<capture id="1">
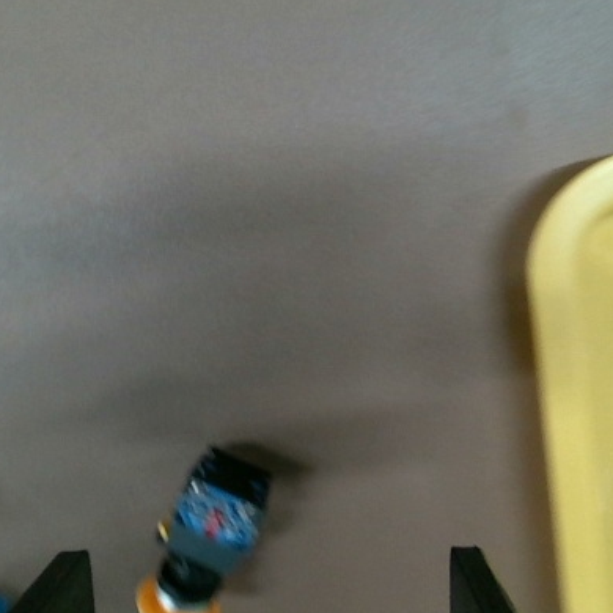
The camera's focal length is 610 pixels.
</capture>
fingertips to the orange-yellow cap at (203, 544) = 10.5 centimeters.
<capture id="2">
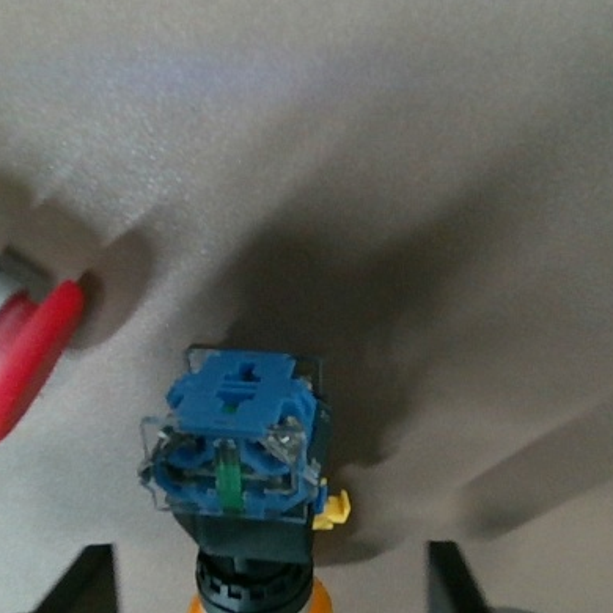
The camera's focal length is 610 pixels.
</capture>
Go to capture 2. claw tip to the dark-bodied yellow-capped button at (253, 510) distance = 4.6 centimeters.
